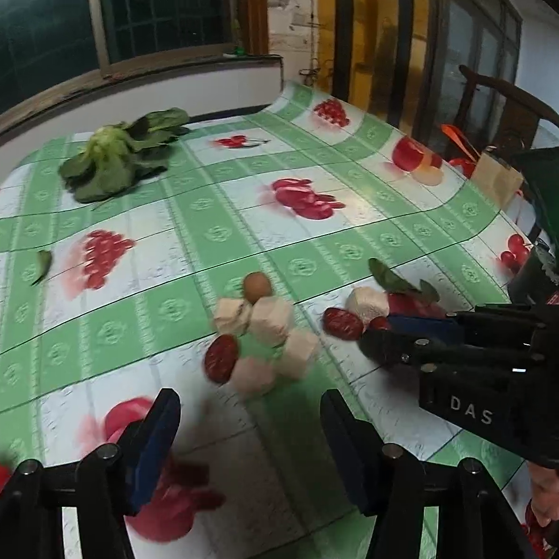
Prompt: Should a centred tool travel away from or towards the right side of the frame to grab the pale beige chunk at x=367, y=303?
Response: towards

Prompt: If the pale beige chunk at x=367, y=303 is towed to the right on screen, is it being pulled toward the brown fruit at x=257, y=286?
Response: no

